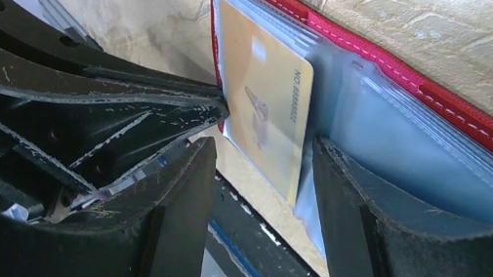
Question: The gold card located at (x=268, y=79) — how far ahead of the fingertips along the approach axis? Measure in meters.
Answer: Still 0.019 m.

